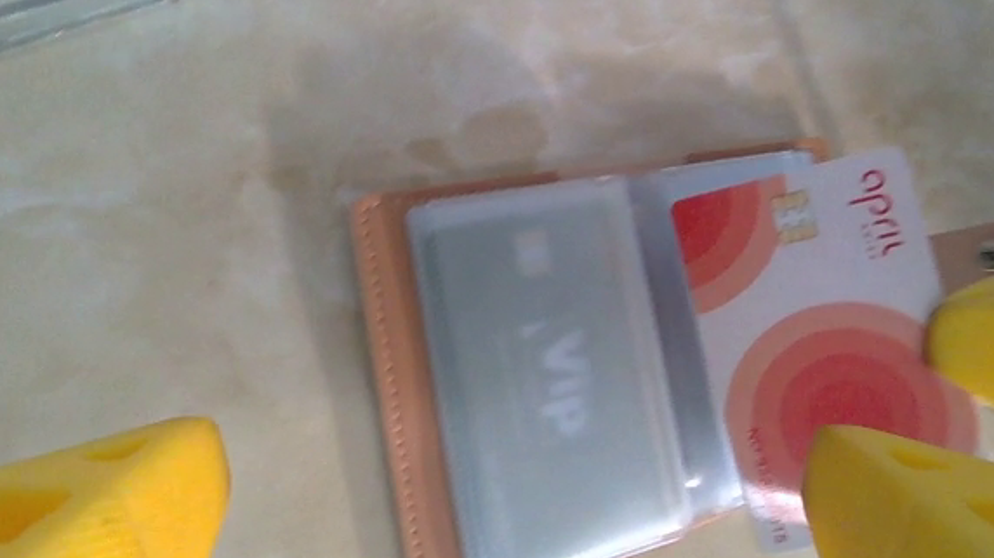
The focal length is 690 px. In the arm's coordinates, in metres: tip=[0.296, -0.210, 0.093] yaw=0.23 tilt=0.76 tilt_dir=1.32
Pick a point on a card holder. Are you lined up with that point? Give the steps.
Card holder: pixel (383, 376)
Going straight down, the gripper lands at: (381, 409)
Gap right in the picture ≈ 0.000 m
Gap up in the picture ≈ 0.008 m
Picture right, in the arm's axes = (cos(yaw), sin(yaw)) = (cos(0.23), sin(0.23)) = (0.974, 0.228)
Picture up, in the arm's axes = (-sin(yaw), cos(yaw)) = (-0.228, 0.974)
Move = gap right × picture right + gap up × picture up = 0.000 × (0.974, 0.228) + 0.008 × (-0.228, 0.974) = (-0.002, 0.008) m
New position = tip + move = (0.296, -0.210) + (-0.002, 0.008) = (0.294, -0.202) m
Distance to move = √((-0.002)² + 0.008²) = 0.008 m
Lined up (within 0.02 m)? 0.008 < 0.02, so yes
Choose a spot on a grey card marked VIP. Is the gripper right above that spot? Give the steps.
Grey card marked VIP: pixel (548, 385)
Going straight down, the gripper lands at: (381, 409)
Gap right in the picture ≈ 0.039 m
Gap up in the picture ≈ 0.006 m
Picture right, in the arm's axes = (cos(yaw), sin(yaw)) = (cos(0.23), sin(0.23)) = (0.974, 0.228)
Picture up, in the arm's axes = (-sin(yaw), cos(yaw)) = (-0.228, 0.974)
Move = gap right × picture right + gap up × picture up = 0.039 × (0.974, 0.228) + 0.006 × (-0.228, 0.974) = (0.037, 0.015) m
New position = tip + move = (0.296, -0.210) + (0.037, 0.015) = (0.333, -0.195) m
Distance to move = √(0.037² + 0.015²) = 0.040 m
Lined up (within 0.02 m)? 0.040 ≥ 0.02, so no
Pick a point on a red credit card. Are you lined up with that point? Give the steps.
Red credit card: pixel (817, 324)
Going straight down, the gripper lands at: (381, 409)
Gap right in the picture ≈ 0.087 m
Gap up in the picture ≈ 0.021 m
Picture right, in the arm's axes = (cos(yaw), sin(yaw)) = (cos(0.23), sin(0.23)) = (0.974, 0.228)
Picture up, in the arm's axes = (-sin(yaw), cos(yaw)) = (-0.228, 0.974)
Move = gap right × picture right + gap up × picture up = 0.087 × (0.974, 0.228) + 0.021 × (-0.228, 0.974) = (0.080, 0.040) m
New position = tip + move = (0.296, -0.210) + (0.080, 0.040) = (0.376, -0.170) m
Distance to move = √(0.080² + 0.040²) = 0.089 m
Lined up (within 0.02 m)? 0.089 ≥ 0.02, so no
